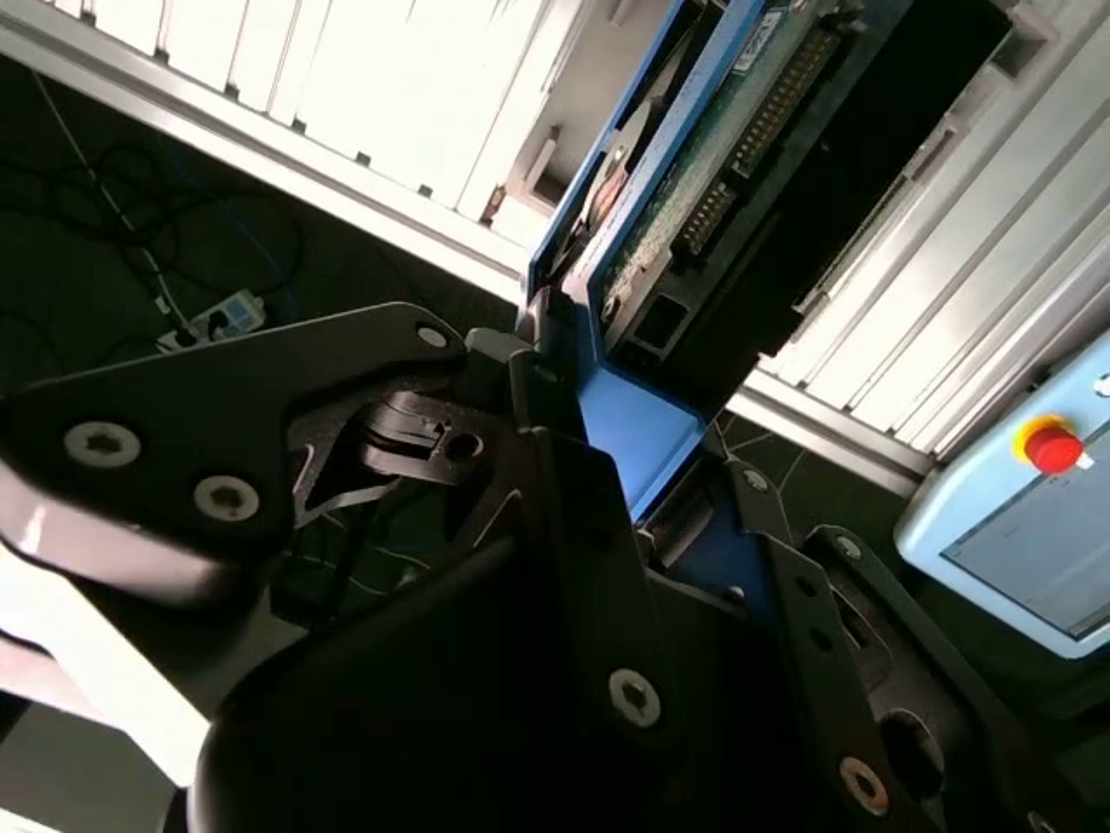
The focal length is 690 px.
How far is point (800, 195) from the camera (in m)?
0.11
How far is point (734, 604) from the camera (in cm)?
9.8
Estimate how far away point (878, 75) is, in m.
0.10
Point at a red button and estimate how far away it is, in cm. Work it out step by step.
Location: (1053, 450)
Endpoints: (1036, 432), (1071, 467)
Size in pixels = sqrt((1071 - 1036)^2 + (467 - 432)^2) = 49 px
Physical size ≈ 3.0 cm
Distance from the camera = focal length * physical size / size in pixels = 690 * 3.0 / 49 = 42.2 cm
